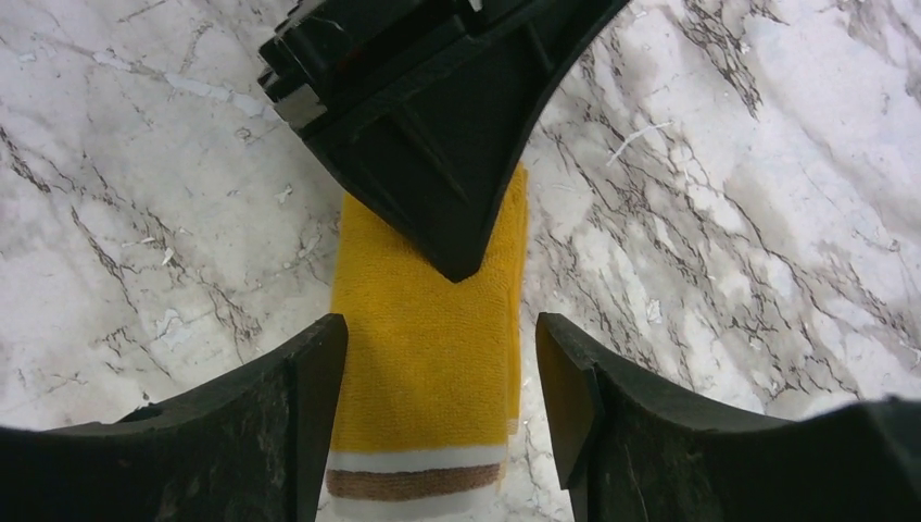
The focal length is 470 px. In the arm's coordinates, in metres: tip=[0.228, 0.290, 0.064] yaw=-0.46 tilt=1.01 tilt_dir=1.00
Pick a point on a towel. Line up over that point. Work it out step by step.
Towel: pixel (427, 413)
Where the gripper would land: (438, 322)
Error right in the picture ≈ -0.005 m
Error up in the picture ≈ -0.029 m
Picture right, in the arm's axes = (cos(yaw), sin(yaw)) = (cos(-0.46), sin(-0.46)) = (0.896, -0.444)
Picture up, in the arm's axes = (-sin(yaw), cos(yaw)) = (0.444, 0.896)
Move = error right · picture right + error up · picture up = -0.005 · (0.896, -0.444) + (-0.029) · (0.444, 0.896) = (-0.017, -0.024) m
Goal = tip + move = (0.228, 0.290) + (-0.017, -0.024) = (0.211, 0.266) m
Length of the move = √((-0.017)² + (-0.024)²) = 0.029 m
Lined up already (within 0.02 m)? 0.029 ≥ 0.02, so no
